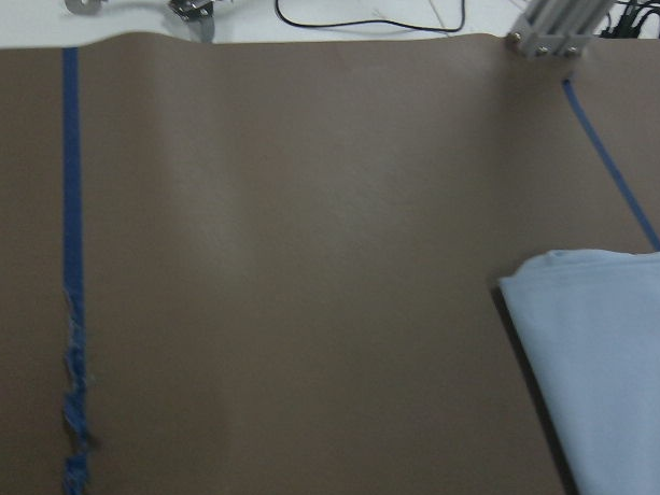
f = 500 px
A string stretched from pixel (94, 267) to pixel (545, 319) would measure twenty-eight centimetres.
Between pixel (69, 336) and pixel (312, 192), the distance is seventeen centimetres.
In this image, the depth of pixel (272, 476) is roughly twenty-five centimetres.
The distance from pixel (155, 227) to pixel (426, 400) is nineteen centimetres.
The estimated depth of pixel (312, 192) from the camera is thirty-four centimetres.
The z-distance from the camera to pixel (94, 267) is twenty-eight centimetres.
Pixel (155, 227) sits thirty centimetres from the camera.
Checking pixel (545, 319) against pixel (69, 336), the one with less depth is pixel (69, 336).
